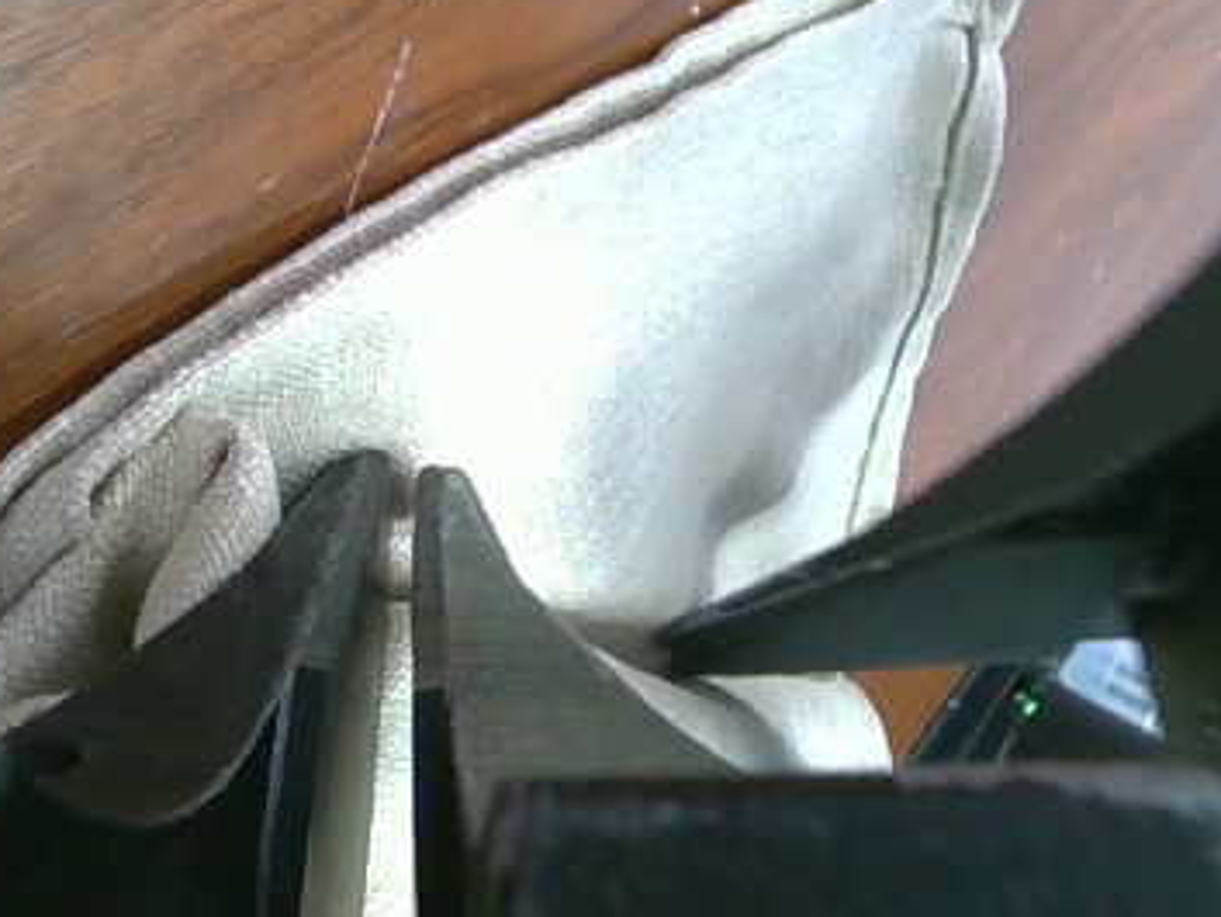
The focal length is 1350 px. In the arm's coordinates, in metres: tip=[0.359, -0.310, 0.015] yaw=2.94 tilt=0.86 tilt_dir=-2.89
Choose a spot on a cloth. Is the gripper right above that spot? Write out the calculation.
Cloth: pixel (652, 309)
Going straight down, the gripper lands at: (398, 489)
Gap right in the picture ≈ 0.054 m
Gap up in the picture ≈ -0.002 m
Picture right, in the arm's axes = (cos(yaw), sin(yaw)) = (cos(2.94), sin(2.94)) = (-0.980, 0.200)
Picture up, in the arm's axes = (-sin(yaw), cos(yaw)) = (-0.200, -0.980)
Move = gap right · picture right + gap up · picture up = 0.054 · (-0.980, 0.200) + (-0.002) · (-0.200, -0.980) = (-0.053, 0.013) m
Goal = tip + move = (0.359, -0.310) + (-0.053, 0.013) = (0.306, -0.297) m
Distance to move = √((-0.053)² + 0.013²) = 0.055 m
Lined up (within 0.02 m)? 0.055 ≥ 0.02, so no
